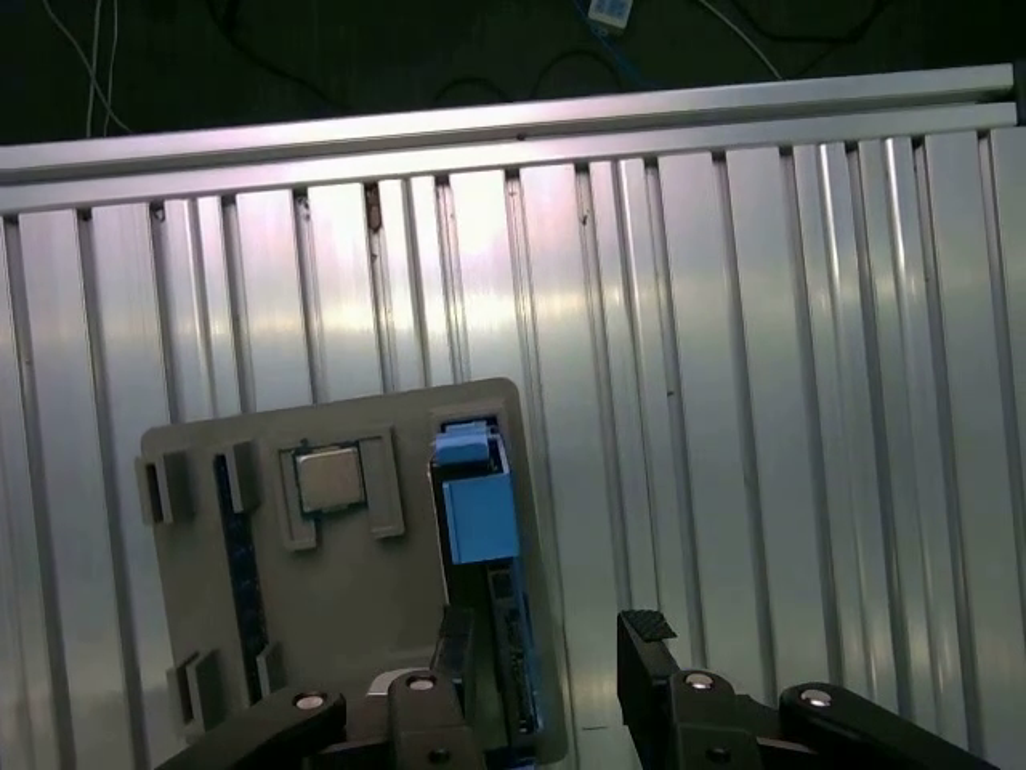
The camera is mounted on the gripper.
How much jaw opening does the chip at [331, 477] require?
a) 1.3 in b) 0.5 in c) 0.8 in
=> a
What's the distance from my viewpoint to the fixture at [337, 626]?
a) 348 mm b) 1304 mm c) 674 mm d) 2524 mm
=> a
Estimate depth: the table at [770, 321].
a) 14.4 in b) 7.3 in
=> a
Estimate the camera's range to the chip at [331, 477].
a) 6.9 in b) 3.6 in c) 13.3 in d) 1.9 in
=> c
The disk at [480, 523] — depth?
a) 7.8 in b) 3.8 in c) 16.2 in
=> a
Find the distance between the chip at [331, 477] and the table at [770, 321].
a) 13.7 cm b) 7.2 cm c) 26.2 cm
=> c
